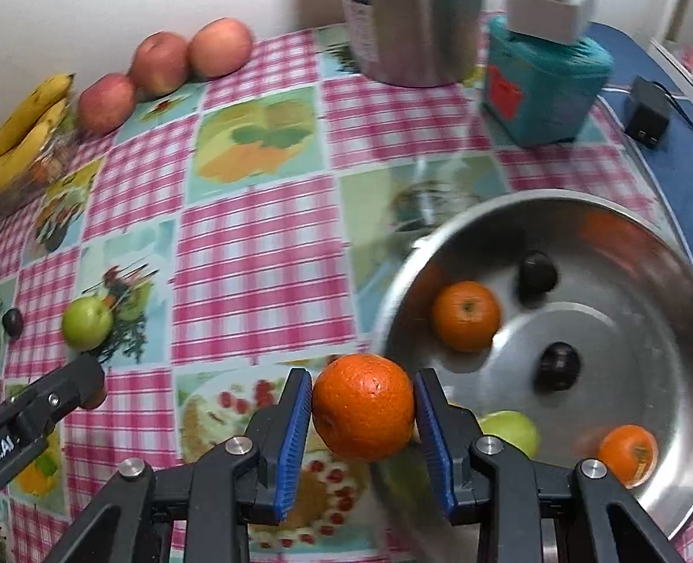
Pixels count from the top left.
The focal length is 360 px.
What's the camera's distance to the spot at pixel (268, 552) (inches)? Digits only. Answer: 6.2
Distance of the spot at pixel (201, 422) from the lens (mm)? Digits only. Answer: 192
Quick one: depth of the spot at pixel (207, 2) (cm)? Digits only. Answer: 29.7
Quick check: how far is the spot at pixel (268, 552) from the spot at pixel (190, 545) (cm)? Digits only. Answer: 15.5
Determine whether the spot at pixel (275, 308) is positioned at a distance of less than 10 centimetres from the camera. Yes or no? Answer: no
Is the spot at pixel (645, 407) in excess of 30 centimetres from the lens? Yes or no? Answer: no
